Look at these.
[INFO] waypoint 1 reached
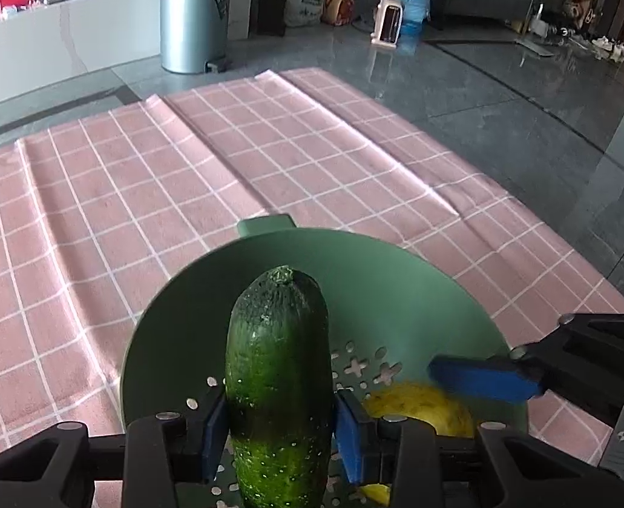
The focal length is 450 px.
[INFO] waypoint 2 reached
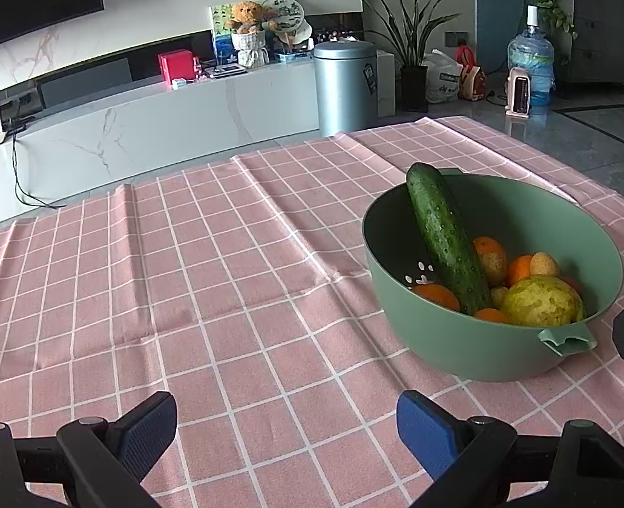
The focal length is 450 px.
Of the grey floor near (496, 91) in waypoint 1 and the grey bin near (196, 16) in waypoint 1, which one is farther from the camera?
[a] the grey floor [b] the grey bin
a
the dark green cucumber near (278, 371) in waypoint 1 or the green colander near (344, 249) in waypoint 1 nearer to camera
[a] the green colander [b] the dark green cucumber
b
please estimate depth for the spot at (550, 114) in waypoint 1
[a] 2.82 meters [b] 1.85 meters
b
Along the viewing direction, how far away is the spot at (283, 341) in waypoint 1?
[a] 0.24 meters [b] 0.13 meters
b
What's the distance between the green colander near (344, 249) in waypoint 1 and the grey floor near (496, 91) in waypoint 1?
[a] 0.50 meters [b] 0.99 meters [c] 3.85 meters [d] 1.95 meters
d
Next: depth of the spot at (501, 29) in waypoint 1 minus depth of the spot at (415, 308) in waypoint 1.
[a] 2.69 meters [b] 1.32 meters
a
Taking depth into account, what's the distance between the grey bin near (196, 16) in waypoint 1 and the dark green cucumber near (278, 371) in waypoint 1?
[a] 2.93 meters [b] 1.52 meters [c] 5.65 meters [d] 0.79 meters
b
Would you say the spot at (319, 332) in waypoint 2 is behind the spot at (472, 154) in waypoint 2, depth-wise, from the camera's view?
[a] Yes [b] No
b
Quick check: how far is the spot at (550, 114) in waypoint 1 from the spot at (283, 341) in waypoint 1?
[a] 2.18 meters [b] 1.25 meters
a
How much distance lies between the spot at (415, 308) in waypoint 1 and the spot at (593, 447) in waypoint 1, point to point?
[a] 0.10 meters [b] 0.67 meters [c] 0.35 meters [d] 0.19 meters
d
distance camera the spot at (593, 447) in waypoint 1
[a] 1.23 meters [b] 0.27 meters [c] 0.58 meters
b
